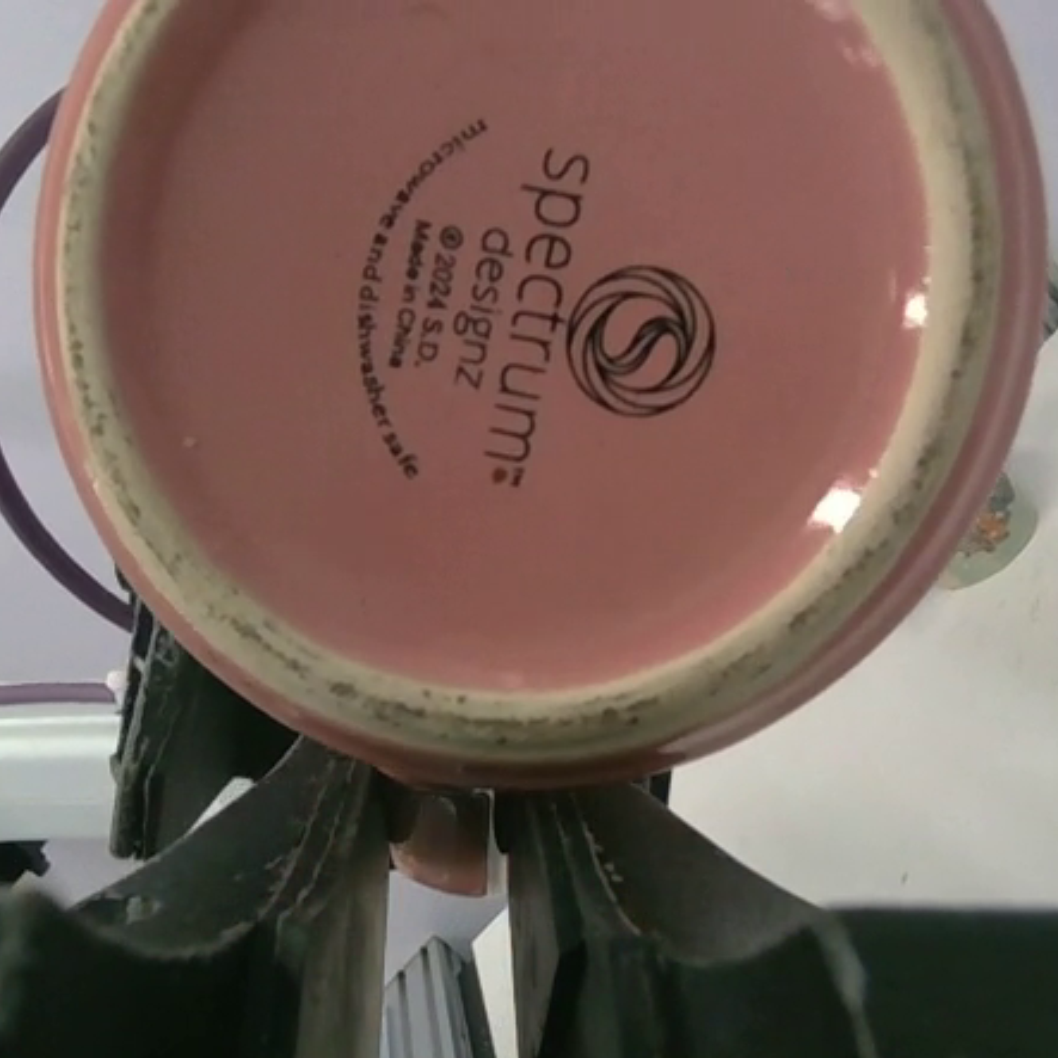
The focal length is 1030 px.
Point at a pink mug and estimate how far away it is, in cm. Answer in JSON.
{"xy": [540, 287], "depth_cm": 9.3}
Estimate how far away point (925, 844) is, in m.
0.516
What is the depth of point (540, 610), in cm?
9.7
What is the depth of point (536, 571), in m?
0.097
